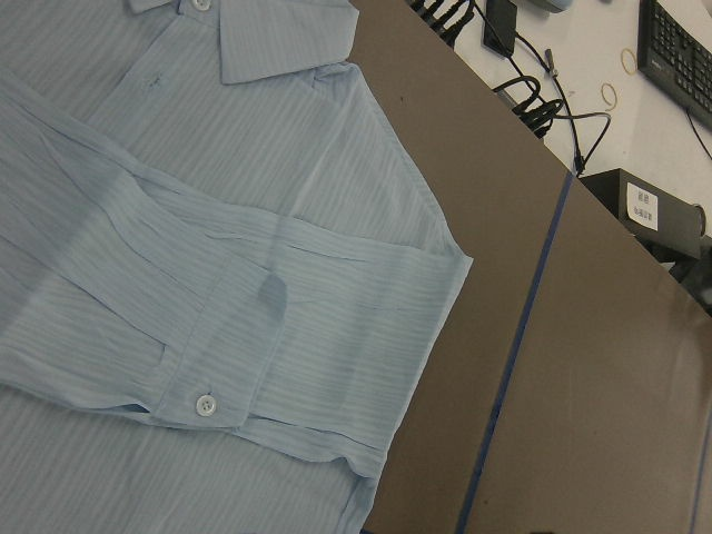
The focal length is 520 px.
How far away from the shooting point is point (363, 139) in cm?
40.2

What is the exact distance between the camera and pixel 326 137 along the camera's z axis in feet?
1.254

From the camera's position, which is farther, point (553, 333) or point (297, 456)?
point (553, 333)

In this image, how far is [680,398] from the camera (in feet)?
2.152

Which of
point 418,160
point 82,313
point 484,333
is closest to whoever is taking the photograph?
point 82,313

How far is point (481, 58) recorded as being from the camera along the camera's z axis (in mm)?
641

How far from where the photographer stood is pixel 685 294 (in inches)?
26.87

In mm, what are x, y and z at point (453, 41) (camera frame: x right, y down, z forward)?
(101, -237, 538)

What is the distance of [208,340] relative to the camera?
320 millimetres

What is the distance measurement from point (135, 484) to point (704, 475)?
2.351 feet

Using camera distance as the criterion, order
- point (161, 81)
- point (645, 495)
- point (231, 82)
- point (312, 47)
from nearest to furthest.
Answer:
point (161, 81) < point (231, 82) < point (312, 47) < point (645, 495)

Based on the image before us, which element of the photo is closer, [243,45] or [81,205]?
[81,205]

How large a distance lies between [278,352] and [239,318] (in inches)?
1.41

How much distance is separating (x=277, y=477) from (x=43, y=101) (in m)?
0.265

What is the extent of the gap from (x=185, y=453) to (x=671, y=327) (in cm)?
61.2

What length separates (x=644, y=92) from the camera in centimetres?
87.2

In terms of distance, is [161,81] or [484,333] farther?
[484,333]

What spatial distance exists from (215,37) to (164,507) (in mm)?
295

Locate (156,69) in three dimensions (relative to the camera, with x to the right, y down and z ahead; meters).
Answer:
(-0.123, -0.123, 0.316)

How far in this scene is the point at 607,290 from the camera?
0.579 metres

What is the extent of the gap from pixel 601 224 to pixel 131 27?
19.65 inches

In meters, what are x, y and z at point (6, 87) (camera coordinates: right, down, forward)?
(-0.185, -0.097, 0.272)

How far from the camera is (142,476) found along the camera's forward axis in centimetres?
29.5
